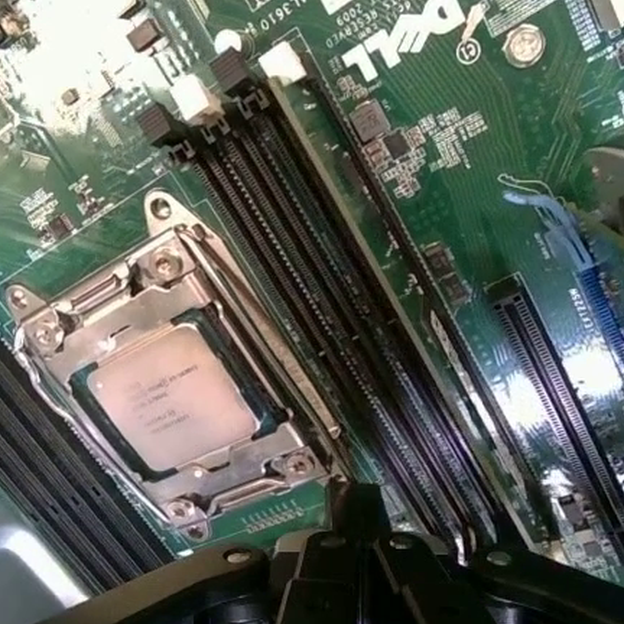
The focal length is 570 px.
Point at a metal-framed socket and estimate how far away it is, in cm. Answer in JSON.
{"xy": [169, 266], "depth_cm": 15.1}
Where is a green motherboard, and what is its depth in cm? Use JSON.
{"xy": [454, 132], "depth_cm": 13.1}
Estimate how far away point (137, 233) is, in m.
0.15
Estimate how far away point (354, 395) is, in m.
0.16
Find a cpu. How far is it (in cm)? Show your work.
Position in the image: (175, 396)
Endpoints: (134, 344), (207, 453)
Size in the image = √((207 - 134)² + (453 - 344)²) = 131 px
Real size ≈ 4.0 cm
Depth = focal length × real size / size in the image = 570 × 4.0 / 131 = 17.4 cm
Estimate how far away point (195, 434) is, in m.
0.17
